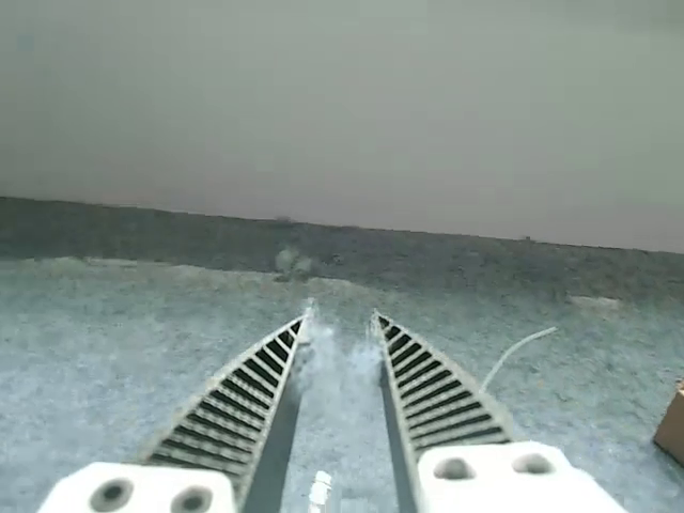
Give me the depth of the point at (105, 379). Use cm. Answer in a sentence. The z-distance from the camera to the point at (105, 379) is 28.3cm.
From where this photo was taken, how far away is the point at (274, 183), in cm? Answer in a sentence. In camera coordinates, the point at (274, 183) has a depth of 45.9cm.
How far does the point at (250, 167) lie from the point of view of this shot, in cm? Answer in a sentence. Relative to the camera, the point at (250, 167) sits at a depth of 45.0cm.
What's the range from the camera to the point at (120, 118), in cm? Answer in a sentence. The point at (120, 118) appears at a camera distance of 42.6cm.
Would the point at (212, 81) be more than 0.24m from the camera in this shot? Yes.
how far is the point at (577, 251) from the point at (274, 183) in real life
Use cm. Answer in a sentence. Measured point to point, the point at (274, 183) and the point at (577, 251) are 30.7cm apart.
